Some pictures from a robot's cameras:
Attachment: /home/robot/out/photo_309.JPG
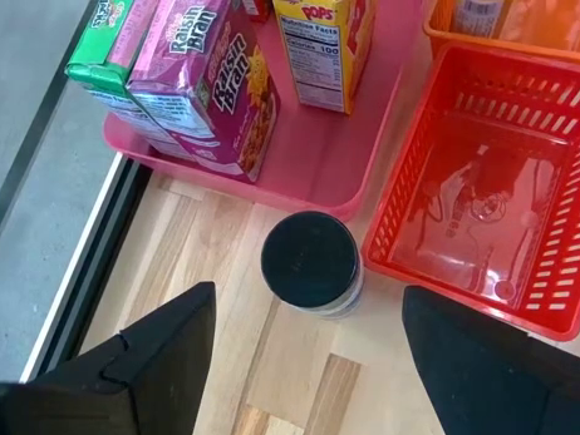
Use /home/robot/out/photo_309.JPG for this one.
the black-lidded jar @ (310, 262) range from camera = 0.182 m
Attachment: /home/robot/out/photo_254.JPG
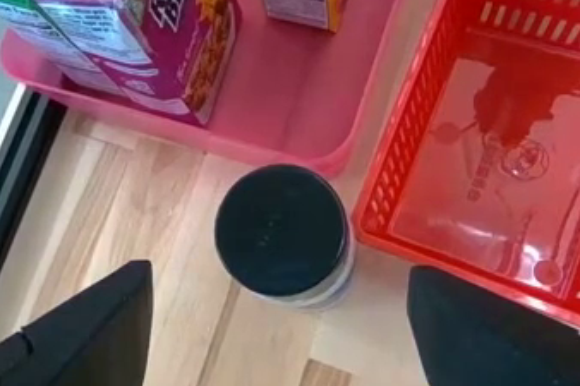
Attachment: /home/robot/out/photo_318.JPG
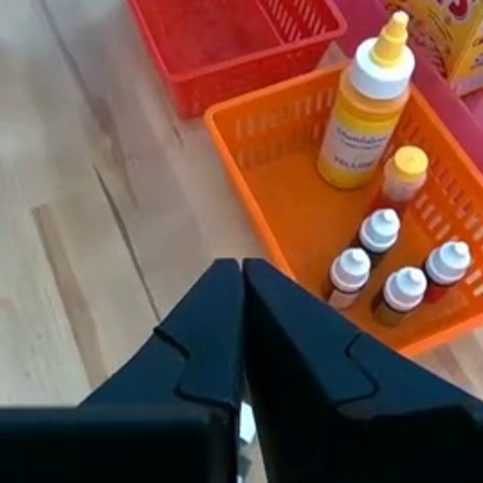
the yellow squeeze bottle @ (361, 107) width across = 0.032 m
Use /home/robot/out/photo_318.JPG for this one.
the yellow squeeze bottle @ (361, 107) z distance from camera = 0.282 m
